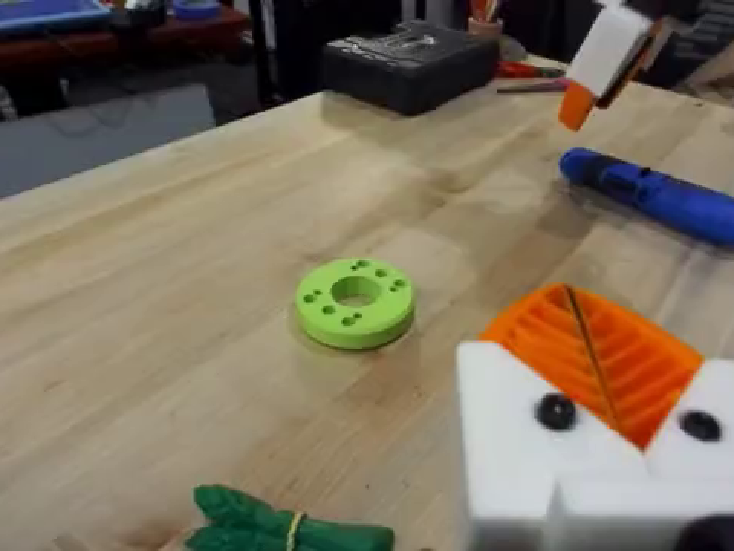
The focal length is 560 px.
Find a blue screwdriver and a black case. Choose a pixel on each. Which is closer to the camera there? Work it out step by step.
Blue screwdriver: at (696, 208), depth ≈ 52.5 cm
Black case: at (407, 69), depth ≈ 71.4 cm
Depths: 52.5 < 71.4
Closer: blue screwdriver
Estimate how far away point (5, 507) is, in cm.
29.2
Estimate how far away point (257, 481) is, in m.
0.313
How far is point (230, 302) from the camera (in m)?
0.429
